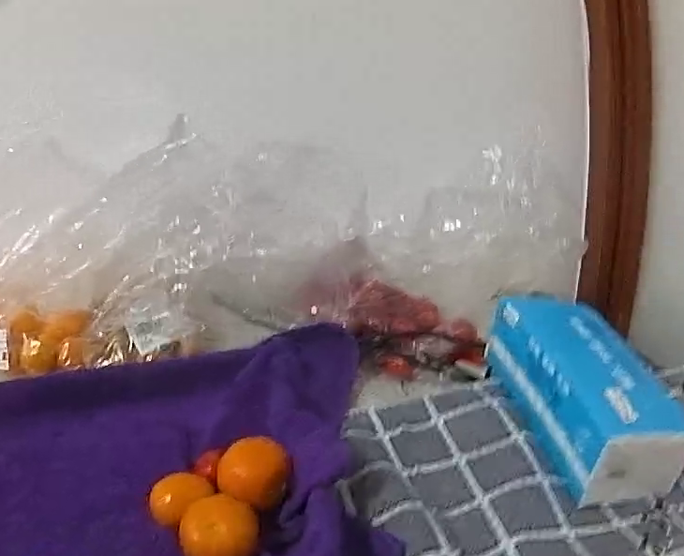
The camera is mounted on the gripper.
**how far point [393, 202] from point [527, 27]
Options: 25.2 centimeters | 14.7 centimeters**
25.2 centimeters

**how far point [131, 407] from point [588, 87]
Options: 83.4 centimeters | 57.6 centimeters | 39.8 centimeters | 27.5 centimeters**
57.6 centimeters

**how far point [192, 315] from point [248, 63]
Options: 7.8 centimeters | 14.0 centimeters | 25.1 centimeters**
25.1 centimeters

